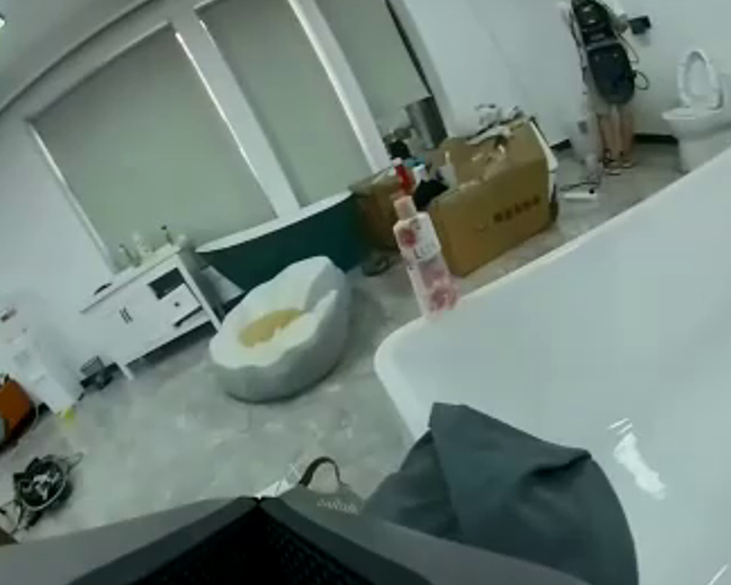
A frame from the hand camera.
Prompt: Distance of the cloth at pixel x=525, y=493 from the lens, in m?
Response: 0.21 m.

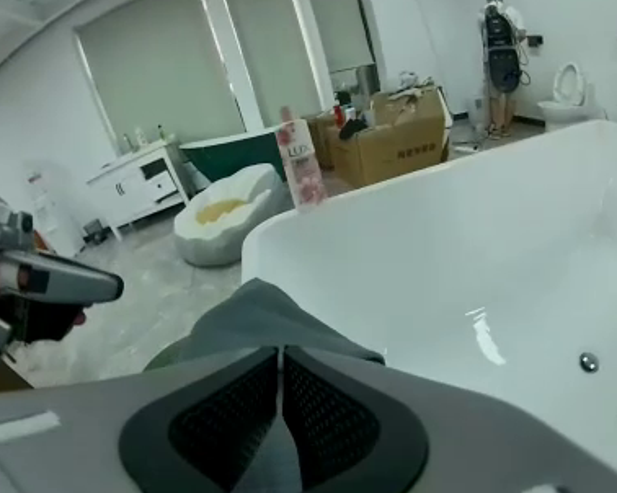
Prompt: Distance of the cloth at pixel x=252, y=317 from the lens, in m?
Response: 0.20 m.

